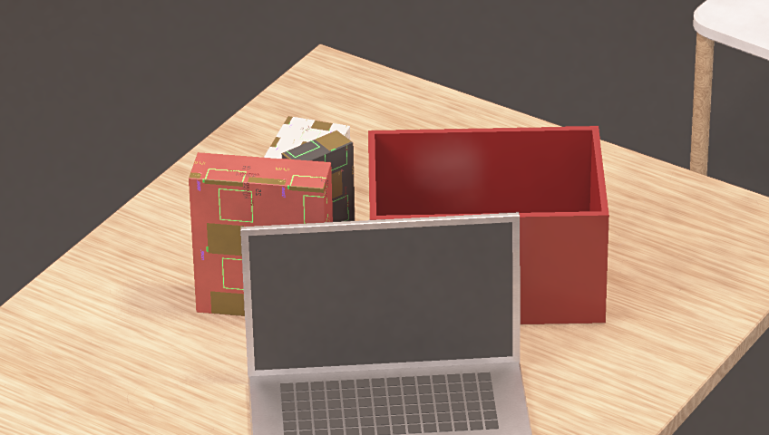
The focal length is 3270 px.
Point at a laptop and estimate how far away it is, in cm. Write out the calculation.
Location: (384, 327)
Edges: (245, 338), (519, 323)
Apparent span = √((519 - 245)² + (338 - 323)²) = 274 px
Real span ≈ 34.2 cm
Distance from the camera = focal length × real span / apparent span = 3270 × 34.2 / 274 = 408.2 cm
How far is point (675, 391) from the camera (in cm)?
407.4
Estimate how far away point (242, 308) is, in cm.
420.3
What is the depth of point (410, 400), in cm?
404.6
